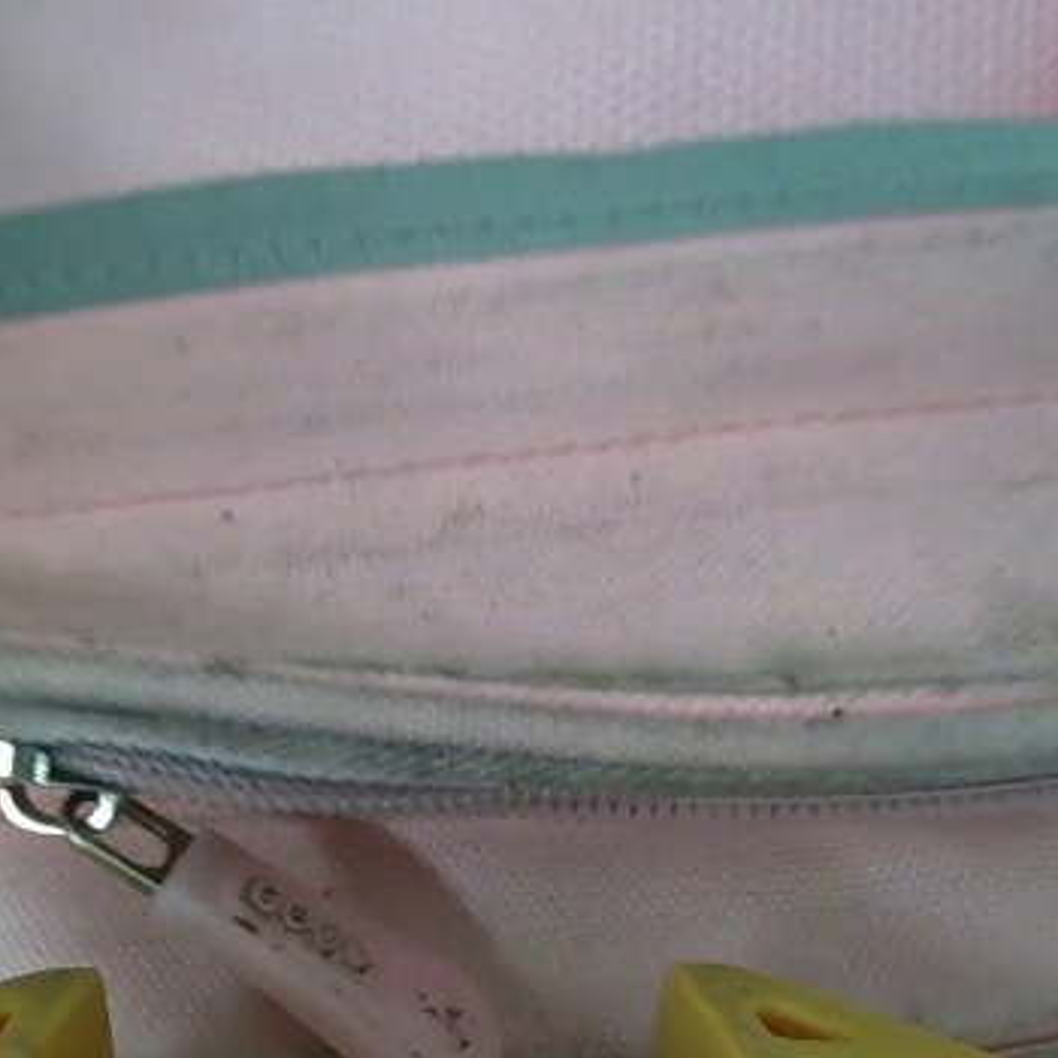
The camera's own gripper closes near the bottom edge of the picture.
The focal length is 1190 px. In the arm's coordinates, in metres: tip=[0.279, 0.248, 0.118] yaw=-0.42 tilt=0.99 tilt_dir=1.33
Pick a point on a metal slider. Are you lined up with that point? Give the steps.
Metal slider: pixel (37, 784)
Where the gripper would land if lowered vertically: (402, 1046)
Gap right in the picture ≈ -0.028 m
Gap up in the picture ≈ 0.020 m
Picture right, in the arm's axes = (cos(yaw), sin(yaw)) = (cos(-0.42), sin(-0.42)) = (0.913, -0.408)
Picture up, in the arm's axes = (-sin(yaw), cos(yaw)) = (0.408, 0.913)
Move = gap right × picture right + gap up × picture up = -0.028 × (0.913, -0.408) + 0.020 × (0.408, 0.913) = (-0.017, 0.030) m
Target = tip + move = (0.279, 0.248) + (-0.017, 0.030) = (0.262, 0.278) m
Length of the move = √((-0.017)² + 0.030²) = 0.034 m
Lined up (within 0.02 m)? 0.034 ≥ 0.02, so no
